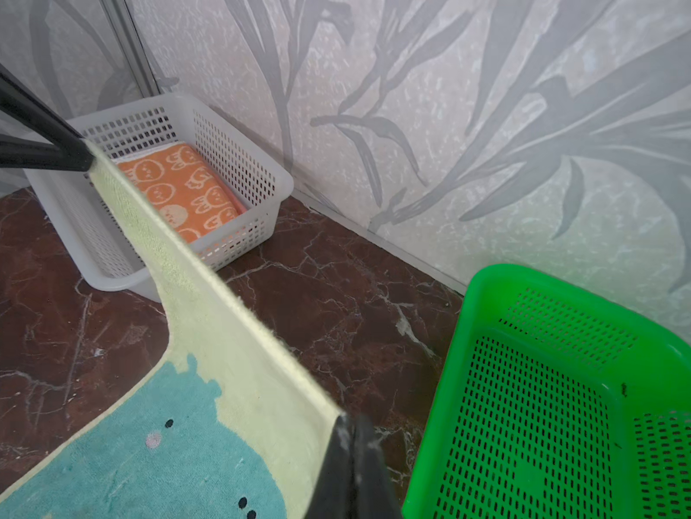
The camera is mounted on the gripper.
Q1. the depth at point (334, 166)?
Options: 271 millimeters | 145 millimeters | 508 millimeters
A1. 508 millimeters

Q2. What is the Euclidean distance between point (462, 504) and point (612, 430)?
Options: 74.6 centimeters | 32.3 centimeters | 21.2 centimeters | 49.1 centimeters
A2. 21.2 centimeters

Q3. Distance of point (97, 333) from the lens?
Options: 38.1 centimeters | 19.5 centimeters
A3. 38.1 centimeters

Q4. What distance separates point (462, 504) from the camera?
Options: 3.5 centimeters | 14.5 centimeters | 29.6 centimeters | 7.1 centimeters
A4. 29.6 centimeters

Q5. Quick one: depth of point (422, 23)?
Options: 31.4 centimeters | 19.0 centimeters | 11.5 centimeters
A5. 31.4 centimeters

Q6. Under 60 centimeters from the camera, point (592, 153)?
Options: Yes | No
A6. Yes

